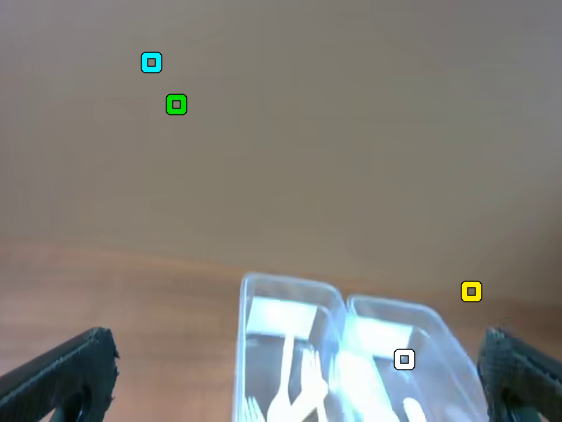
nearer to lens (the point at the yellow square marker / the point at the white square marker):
The point at the white square marker.
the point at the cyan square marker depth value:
54.5 centimeters.
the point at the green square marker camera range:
57.1 centimeters.
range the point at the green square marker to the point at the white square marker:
49.4 centimeters.
